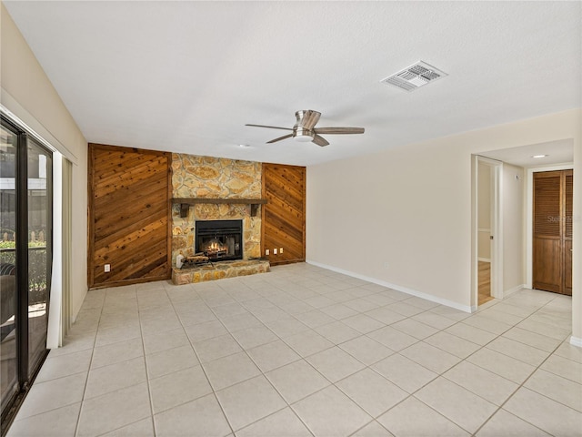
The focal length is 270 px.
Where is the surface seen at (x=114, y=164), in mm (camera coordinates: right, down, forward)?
(-3150, -963, 4742)

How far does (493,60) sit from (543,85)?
2.68ft

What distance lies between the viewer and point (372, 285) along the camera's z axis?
4.99 metres

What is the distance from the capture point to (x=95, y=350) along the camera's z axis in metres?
2.65

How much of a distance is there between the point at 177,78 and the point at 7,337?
2311 millimetres

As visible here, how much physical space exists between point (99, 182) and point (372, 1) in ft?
16.4

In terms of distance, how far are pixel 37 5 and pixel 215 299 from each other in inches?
143

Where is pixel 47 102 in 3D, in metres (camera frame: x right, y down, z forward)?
(-2.04, -0.97, 2.24)

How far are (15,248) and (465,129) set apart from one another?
491cm

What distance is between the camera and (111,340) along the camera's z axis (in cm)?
287

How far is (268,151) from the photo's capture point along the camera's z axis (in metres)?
5.05

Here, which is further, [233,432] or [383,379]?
[383,379]

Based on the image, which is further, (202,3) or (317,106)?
(317,106)

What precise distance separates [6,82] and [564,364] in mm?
4705

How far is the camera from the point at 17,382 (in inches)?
79.4

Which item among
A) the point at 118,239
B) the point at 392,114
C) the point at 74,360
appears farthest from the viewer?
the point at 118,239

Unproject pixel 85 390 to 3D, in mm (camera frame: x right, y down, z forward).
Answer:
(-1603, 1340, 2082)

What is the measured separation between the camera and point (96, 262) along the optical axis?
466cm

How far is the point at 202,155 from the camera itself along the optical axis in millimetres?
5473

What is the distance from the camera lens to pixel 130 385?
2137 mm

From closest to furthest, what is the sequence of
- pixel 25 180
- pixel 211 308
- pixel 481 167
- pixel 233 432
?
1. pixel 233 432
2. pixel 25 180
3. pixel 211 308
4. pixel 481 167

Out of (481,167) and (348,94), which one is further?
(481,167)

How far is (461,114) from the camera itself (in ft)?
9.93
